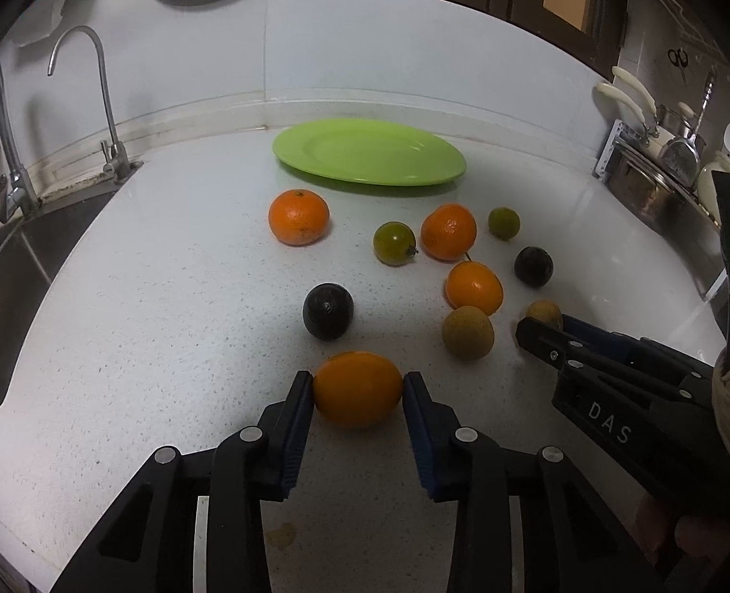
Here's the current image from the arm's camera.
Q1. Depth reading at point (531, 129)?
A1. Along the camera's viewing axis, point (531, 129) is 44 centimeters out.

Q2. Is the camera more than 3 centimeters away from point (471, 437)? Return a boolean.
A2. True

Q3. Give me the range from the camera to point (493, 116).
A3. In camera coordinates, point (493, 116) has a depth of 43 centimeters.

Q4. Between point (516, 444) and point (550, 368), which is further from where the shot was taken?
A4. Between point (550, 368) and point (516, 444), the one lying at greater depth is point (550, 368).

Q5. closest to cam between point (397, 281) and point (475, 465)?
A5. In this photo, of point (397, 281) and point (475, 465), the one closer to the camera is point (475, 465).

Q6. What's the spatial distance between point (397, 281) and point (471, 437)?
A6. Taking depth into account, point (397, 281) and point (471, 437) are 13 centimeters apart.

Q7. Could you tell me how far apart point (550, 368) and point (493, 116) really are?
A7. The vector from point (550, 368) to point (493, 116) has a length of 47 centimeters.

